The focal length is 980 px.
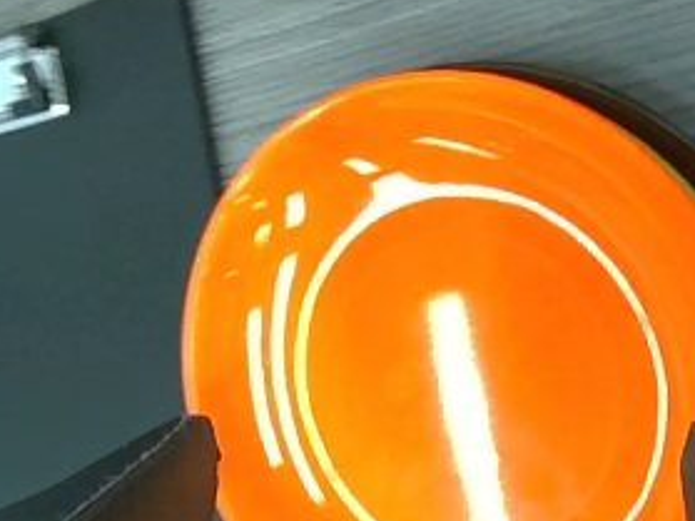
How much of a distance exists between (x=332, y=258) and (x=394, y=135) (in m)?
0.038

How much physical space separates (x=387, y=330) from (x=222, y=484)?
0.065m

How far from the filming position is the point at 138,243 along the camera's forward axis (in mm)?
312

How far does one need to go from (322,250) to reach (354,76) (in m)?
0.049

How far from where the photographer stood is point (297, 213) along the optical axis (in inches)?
9.73

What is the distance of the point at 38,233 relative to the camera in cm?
33.7

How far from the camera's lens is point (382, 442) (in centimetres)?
25.1

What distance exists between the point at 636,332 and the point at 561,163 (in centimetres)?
4.0

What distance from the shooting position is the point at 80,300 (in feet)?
1.082

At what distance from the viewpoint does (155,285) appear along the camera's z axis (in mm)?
310

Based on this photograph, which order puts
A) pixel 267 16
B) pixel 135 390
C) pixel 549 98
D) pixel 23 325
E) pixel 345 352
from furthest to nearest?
pixel 23 325, pixel 135 390, pixel 267 16, pixel 345 352, pixel 549 98

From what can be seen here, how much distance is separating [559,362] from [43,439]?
0.204 metres

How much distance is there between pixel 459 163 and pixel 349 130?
0.028 m

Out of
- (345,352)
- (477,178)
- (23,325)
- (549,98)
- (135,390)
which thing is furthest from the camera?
(23,325)

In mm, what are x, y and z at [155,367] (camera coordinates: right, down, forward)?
(-60, 34, 314)

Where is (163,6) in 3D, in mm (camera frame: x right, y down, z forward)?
(-52, -73, 293)

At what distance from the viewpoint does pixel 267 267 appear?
0.254m

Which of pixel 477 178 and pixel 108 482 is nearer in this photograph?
pixel 108 482

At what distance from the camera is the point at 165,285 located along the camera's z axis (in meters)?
0.307

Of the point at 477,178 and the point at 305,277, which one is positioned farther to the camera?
the point at 305,277

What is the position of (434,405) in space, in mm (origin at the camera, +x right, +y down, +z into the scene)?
(22, 36, 241)

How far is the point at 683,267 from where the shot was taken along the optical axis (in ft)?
0.622

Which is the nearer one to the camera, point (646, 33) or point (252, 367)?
point (646, 33)
